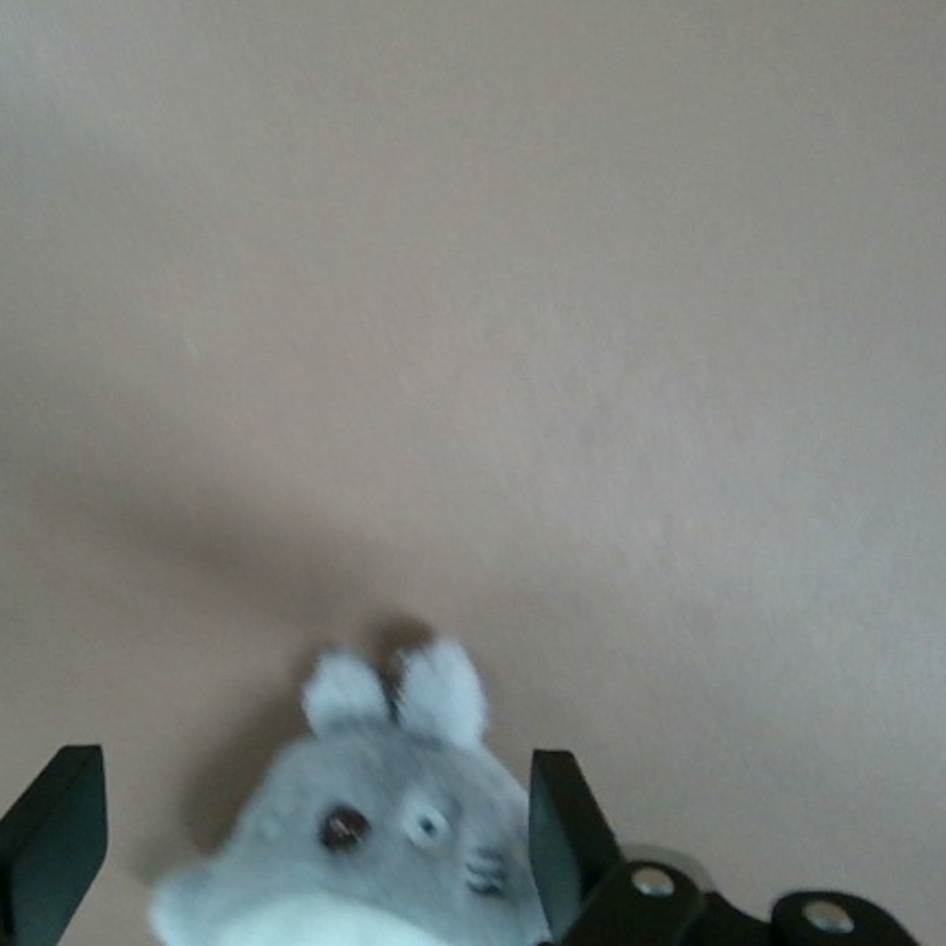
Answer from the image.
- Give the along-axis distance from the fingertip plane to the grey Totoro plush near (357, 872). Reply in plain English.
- Depth-wise, along the approach, the grey Totoro plush near (357, 872) lies in front of the fingers by 0.009 m.
